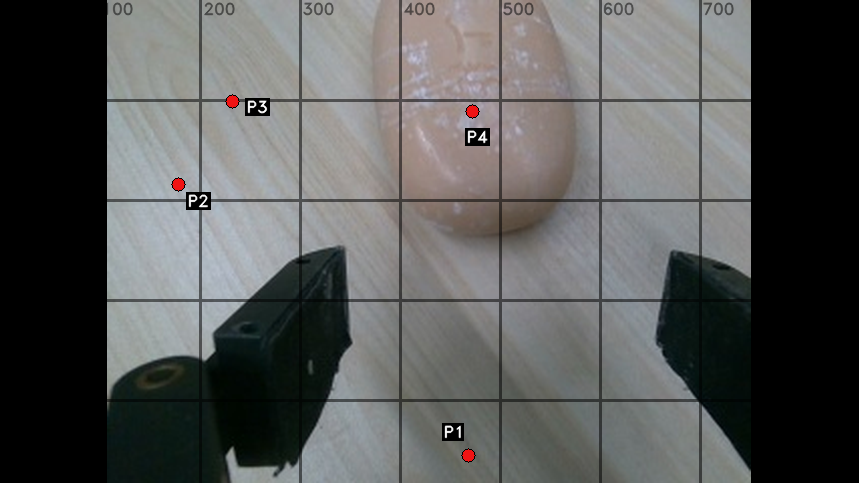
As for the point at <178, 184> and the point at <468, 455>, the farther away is the point at <178, 184>.
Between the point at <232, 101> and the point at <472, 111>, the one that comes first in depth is the point at <472, 111>.
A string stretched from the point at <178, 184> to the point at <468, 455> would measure 12.5 centimeters.
